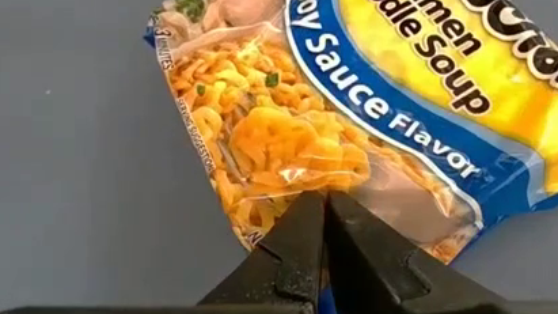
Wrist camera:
Operator: Need depth of the surface at (432, 283) from the camera.
Robot: 64 mm.
Operator: which of the surface at (557, 165) and the surface at (6, 40) does the camera see from farther away
Robot: The surface at (6, 40).
Operator: Is the surface at (46, 275) nearer to the camera than the surface at (527, 166), or the other way round?
Robot: The surface at (527, 166).
Operator: Distance from camera: which is greater, the surface at (117, 218) or the surface at (228, 152)?
Robot: The surface at (117, 218).
Operator: If you measured straight from the surface at (117, 218) to the surface at (6, 40) with a ruler, what would you get?
Robot: 105 mm.
